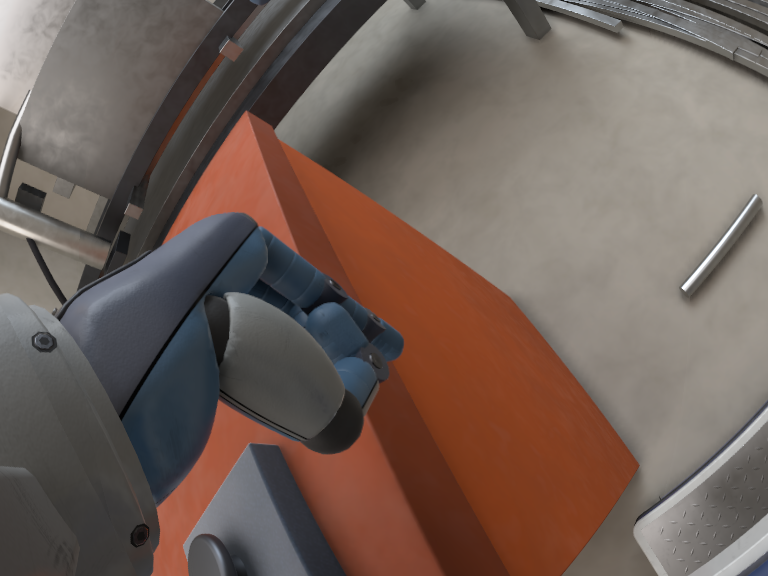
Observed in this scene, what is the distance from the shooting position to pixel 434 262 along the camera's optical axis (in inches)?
26.25

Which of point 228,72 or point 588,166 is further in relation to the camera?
point 228,72

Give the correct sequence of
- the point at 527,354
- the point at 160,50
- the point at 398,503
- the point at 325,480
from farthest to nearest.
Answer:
1. the point at 160,50
2. the point at 527,354
3. the point at 325,480
4. the point at 398,503

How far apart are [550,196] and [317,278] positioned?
1187 millimetres

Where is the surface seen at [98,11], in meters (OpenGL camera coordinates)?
(-0.944, 0.915, -0.807)

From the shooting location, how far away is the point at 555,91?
123.0 centimetres

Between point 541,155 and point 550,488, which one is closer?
point 550,488

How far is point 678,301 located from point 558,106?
0.812 metres

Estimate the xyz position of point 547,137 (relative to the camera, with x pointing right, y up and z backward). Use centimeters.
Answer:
(56.9, 52.4, -120.5)

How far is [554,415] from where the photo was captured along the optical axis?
486mm

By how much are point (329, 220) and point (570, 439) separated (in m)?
0.418

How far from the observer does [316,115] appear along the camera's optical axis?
2.435m

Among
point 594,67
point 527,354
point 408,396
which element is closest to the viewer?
point 408,396

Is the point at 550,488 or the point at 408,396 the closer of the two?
the point at 408,396

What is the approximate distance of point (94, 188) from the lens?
1.211 meters

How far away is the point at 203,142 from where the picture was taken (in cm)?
128.2

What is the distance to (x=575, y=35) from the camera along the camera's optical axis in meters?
1.227

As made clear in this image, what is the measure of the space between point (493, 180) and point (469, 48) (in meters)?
0.851

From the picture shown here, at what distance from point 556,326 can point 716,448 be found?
559mm

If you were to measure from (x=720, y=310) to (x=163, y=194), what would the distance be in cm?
197.3

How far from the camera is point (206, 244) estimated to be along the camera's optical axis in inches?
3.45

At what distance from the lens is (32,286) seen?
7.963 ft

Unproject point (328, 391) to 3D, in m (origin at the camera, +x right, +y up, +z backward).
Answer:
(-0.013, -0.024, -0.087)
